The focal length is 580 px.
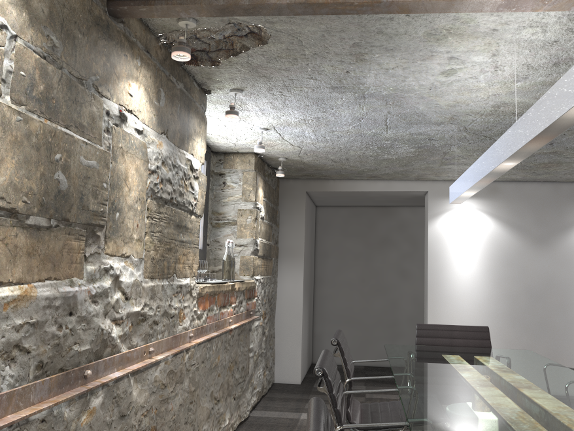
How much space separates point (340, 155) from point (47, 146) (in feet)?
11.5

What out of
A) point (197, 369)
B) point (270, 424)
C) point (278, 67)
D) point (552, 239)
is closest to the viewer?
point (278, 67)

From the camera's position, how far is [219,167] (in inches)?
195

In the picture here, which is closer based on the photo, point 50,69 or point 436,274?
point 50,69

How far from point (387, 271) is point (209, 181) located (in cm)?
337

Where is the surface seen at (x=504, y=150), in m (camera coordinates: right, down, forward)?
(0.88, -0.26, 2.31)

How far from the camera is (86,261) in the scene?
1.92 meters

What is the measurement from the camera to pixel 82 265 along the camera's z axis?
188 centimetres

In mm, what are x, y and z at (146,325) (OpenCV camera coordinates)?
(-582, 456, 2433)

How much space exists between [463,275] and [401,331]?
163 cm

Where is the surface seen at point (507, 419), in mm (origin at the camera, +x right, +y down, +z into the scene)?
(705, 652, 1841)

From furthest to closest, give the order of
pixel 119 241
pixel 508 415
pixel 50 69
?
pixel 119 241, pixel 508 415, pixel 50 69

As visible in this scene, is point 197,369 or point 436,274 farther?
point 436,274

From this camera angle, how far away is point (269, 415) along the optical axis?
4.69 meters

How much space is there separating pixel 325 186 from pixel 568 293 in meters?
2.70

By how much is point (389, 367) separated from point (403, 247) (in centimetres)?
151

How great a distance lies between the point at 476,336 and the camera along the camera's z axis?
3.75m

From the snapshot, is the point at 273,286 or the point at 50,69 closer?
the point at 50,69

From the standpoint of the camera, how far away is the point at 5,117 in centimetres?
145

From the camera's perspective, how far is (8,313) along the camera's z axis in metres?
1.49

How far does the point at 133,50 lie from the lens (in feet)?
7.36

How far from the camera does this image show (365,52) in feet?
8.52

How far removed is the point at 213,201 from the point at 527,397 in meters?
3.22
